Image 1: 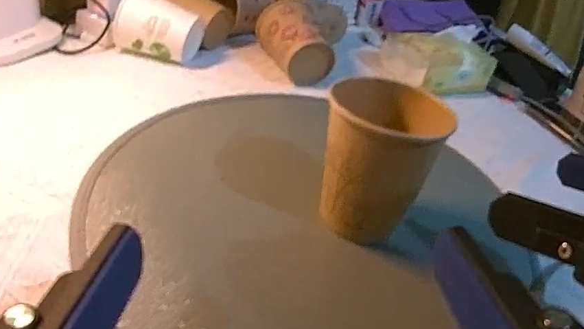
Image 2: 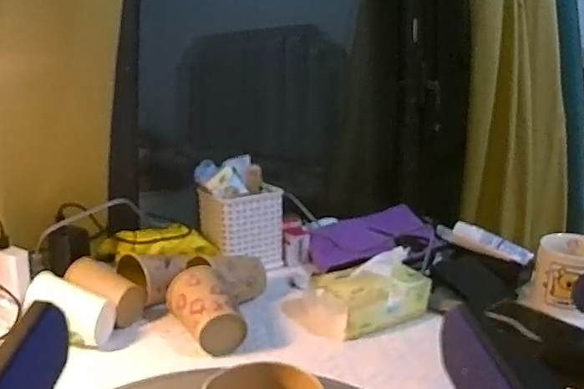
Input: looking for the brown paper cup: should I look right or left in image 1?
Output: right
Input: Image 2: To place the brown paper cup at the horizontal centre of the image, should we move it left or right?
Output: right
